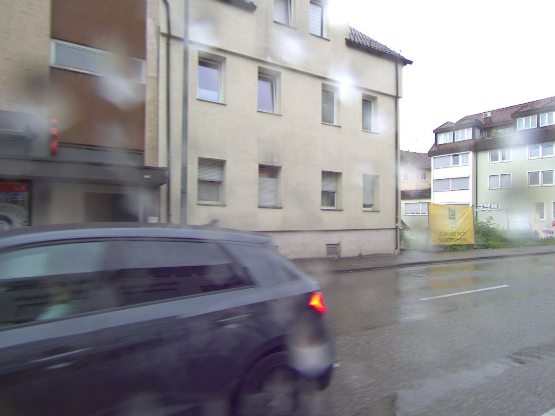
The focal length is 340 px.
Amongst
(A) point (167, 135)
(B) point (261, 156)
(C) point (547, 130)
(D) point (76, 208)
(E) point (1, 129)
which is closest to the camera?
(E) point (1, 129)

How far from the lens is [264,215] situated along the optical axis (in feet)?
35.2

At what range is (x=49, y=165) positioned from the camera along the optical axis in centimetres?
724

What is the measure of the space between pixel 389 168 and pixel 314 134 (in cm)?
373

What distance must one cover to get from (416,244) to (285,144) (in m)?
7.58

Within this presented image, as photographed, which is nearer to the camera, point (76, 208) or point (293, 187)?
point (76, 208)

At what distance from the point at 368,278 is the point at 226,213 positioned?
612 cm

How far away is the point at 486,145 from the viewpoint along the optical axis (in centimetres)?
3742

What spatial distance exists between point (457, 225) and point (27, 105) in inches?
651

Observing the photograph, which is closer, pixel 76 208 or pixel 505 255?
pixel 76 208

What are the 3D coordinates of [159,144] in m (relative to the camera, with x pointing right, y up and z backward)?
(-3.15, 1.65, -9.25)

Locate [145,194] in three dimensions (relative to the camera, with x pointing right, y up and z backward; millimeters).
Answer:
(-3503, 347, -9185)

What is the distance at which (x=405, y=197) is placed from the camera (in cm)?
4629

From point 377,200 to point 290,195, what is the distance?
3.96 m

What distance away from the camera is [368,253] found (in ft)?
42.0

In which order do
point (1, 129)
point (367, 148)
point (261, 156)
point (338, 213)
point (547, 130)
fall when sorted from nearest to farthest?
point (1, 129) < point (261, 156) < point (338, 213) < point (367, 148) < point (547, 130)

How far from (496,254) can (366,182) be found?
6030mm

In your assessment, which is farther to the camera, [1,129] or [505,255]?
[505,255]

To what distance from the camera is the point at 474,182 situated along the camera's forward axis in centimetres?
3888

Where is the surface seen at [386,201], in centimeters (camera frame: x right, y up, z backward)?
(430, 24, -1331)

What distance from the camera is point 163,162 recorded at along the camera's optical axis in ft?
30.5

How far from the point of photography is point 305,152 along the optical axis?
1150cm

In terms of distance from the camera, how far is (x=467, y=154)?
39064 mm
